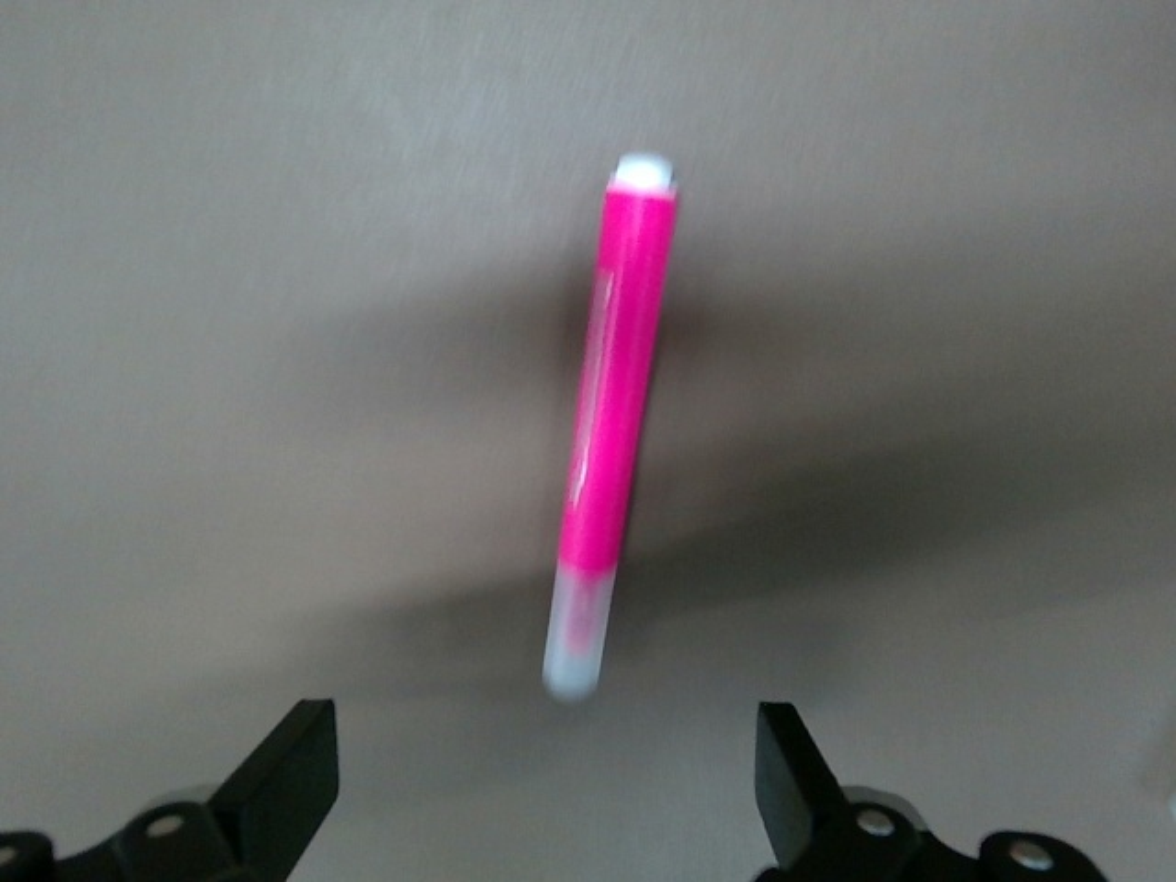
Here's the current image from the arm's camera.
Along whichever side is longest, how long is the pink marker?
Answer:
Looks like 13.4 cm.
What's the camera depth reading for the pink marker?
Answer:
14.3 cm.
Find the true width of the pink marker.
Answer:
I'd estimate 1.4 cm.
